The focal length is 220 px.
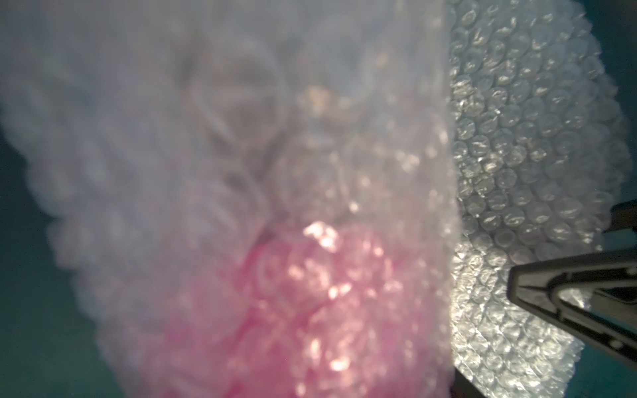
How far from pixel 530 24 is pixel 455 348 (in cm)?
16.2

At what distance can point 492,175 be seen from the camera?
11.4 cm

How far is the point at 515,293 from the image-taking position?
0.115 m

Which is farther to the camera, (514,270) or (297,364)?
(514,270)

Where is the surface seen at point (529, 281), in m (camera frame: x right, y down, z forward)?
(0.108, 0.035, 0.112)

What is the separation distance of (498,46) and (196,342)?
19.6 centimetres

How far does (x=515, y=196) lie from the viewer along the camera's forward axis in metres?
0.114

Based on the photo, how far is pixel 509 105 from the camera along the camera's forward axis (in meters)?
0.111

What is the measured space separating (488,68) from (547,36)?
0.099ft

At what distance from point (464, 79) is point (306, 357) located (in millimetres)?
145

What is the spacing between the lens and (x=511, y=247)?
11.5cm

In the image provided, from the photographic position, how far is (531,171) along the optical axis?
4.46 inches

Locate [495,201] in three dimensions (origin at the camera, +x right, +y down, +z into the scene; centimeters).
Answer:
(9.3, -0.2, 11.5)

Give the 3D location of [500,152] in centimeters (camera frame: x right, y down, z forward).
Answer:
(9.4, -2.6, 11.3)

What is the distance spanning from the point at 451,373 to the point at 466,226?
7.3 centimetres

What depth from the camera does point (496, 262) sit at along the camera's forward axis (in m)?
0.119

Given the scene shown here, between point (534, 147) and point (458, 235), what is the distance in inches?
2.17

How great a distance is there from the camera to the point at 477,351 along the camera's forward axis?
0.423ft

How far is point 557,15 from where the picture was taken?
0.107 metres
